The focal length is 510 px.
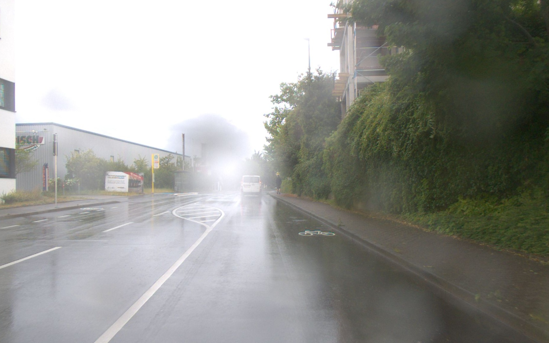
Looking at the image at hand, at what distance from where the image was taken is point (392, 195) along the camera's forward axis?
1683 cm

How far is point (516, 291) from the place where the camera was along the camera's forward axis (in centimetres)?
619

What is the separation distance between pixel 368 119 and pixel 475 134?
618cm

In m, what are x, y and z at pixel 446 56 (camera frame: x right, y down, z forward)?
(3.36, -2.14, 10.00)

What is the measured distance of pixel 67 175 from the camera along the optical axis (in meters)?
44.7

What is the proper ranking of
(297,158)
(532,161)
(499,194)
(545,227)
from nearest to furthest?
1. (545,227)
2. (532,161)
3. (499,194)
4. (297,158)

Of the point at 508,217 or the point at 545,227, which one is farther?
the point at 508,217

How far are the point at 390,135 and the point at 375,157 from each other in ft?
10.9

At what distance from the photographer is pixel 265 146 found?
64727mm

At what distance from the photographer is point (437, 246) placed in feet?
32.5

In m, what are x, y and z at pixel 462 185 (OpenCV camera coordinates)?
(4.74, 0.35, 12.89)

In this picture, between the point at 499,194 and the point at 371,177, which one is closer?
the point at 499,194

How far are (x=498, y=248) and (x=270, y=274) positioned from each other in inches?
171

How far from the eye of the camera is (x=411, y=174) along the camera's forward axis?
14905mm

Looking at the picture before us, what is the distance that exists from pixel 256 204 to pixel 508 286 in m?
38.4

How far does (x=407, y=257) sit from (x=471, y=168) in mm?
4580

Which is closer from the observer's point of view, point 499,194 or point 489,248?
point 489,248

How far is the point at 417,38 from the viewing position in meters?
8.71

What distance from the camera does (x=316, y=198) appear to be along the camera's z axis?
3037cm

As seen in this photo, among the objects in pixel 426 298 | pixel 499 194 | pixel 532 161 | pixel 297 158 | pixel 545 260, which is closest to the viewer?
pixel 545 260

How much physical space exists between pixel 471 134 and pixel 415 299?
15.5 ft

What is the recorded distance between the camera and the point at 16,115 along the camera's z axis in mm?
30461

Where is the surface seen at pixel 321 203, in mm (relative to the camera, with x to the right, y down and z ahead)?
(2414, 1553, 26306)
